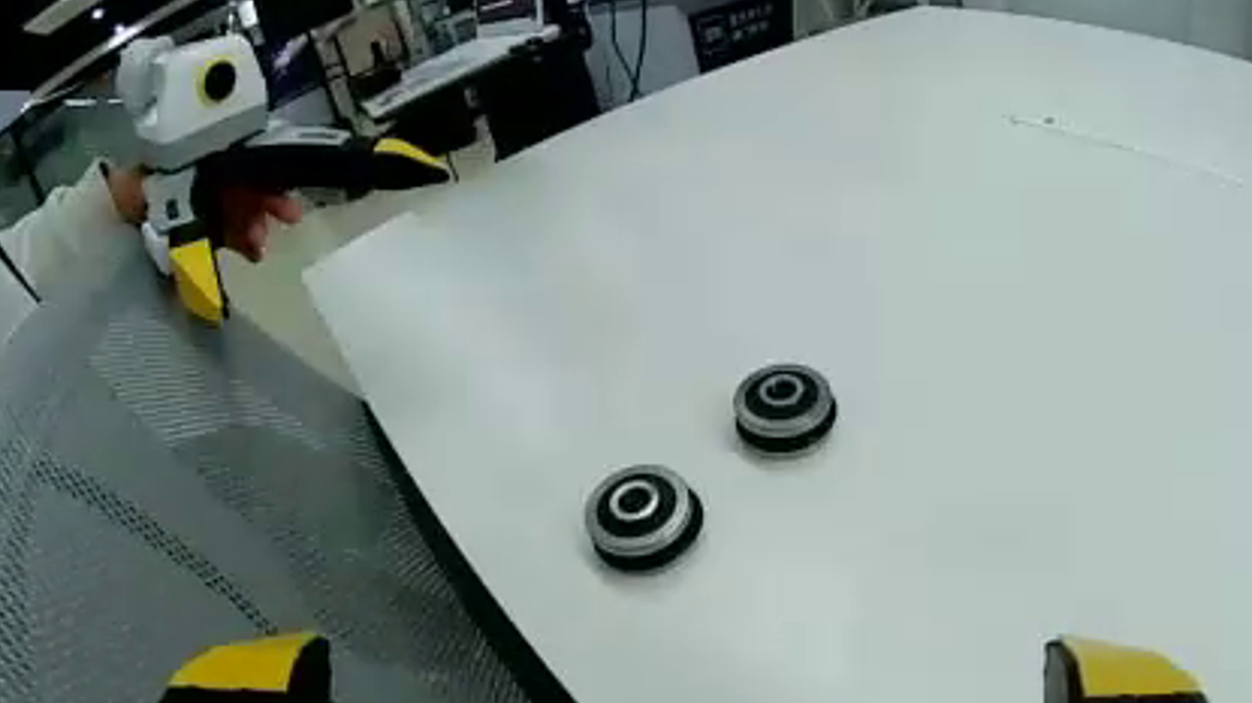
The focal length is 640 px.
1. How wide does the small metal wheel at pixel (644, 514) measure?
Edge to edge, the small metal wheel at pixel (644, 514) spans 1.7 inches.
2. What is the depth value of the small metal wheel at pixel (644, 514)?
Looking through the camera, the small metal wheel at pixel (644, 514) is about 9.0 inches away.
